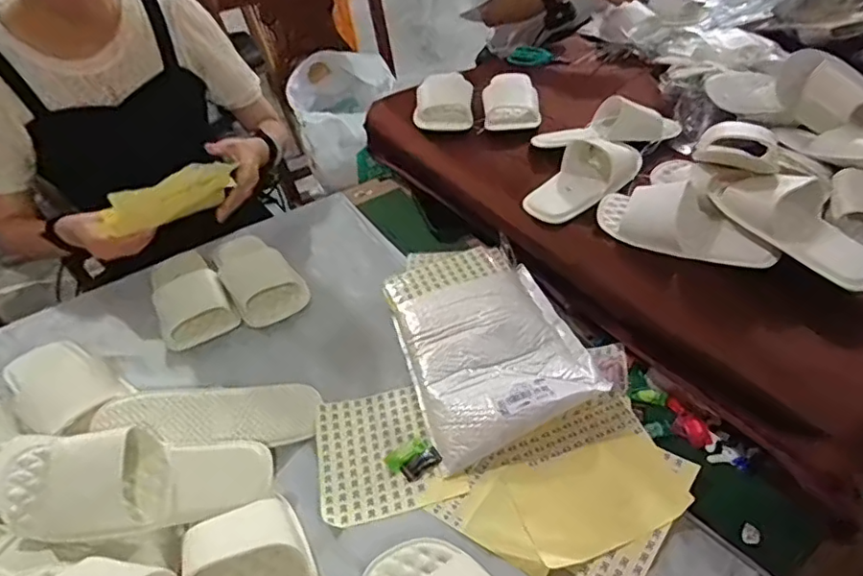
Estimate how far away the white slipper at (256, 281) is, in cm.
89.2
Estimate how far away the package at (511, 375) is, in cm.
76.2
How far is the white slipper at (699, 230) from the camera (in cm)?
73.2
